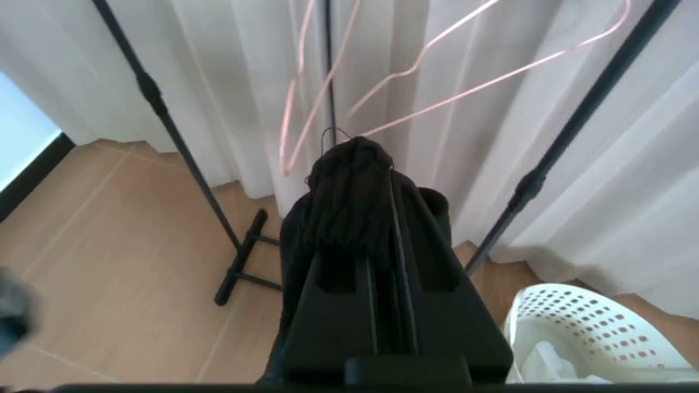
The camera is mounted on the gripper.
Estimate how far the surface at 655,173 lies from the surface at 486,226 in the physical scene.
Approx. 0.51 m

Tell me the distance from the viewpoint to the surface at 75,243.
Approx. 1.41 m

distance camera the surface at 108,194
Approx. 1.54 m

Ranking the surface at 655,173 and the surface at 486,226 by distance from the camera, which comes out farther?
The surface at 486,226

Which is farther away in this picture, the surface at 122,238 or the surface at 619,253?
The surface at 122,238

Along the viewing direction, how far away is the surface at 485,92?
Approx. 0.75 m

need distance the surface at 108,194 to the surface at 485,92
Approx. 1.57 m

